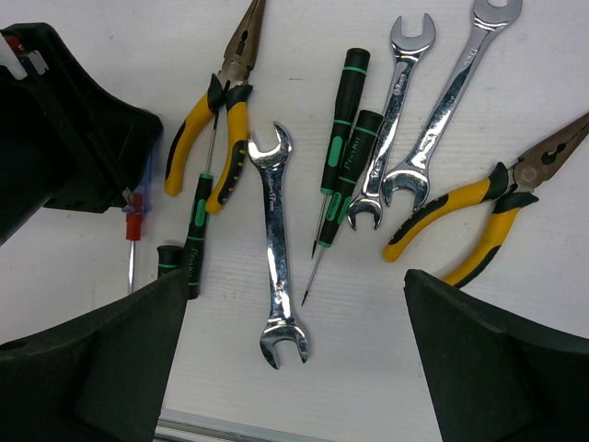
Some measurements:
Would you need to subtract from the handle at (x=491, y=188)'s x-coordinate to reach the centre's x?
yes
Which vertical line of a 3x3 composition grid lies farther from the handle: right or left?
left
